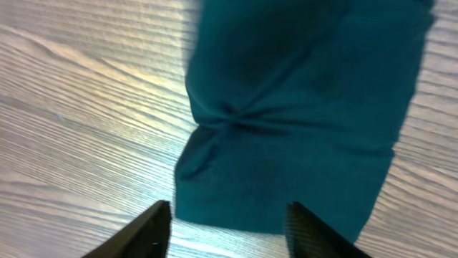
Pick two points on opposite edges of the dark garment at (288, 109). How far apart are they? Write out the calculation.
Physical span ≈ 18.4 cm
Edge pixels: (189, 98), (402, 123)
Span in the image = √((402 - 189)² + (123 - 98)²) = 214 px
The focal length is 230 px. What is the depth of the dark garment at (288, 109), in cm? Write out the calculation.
Depth = focal length · physical span / span in the image = 230 · 18.4 / 214 = 19.8 cm
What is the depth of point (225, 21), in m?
0.194
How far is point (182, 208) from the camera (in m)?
0.250
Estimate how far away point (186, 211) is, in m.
0.250
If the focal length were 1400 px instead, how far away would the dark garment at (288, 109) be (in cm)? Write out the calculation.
Depth = focal length · physical span / span in the image = 1400 · 18.4 / 214 = 120.4 cm
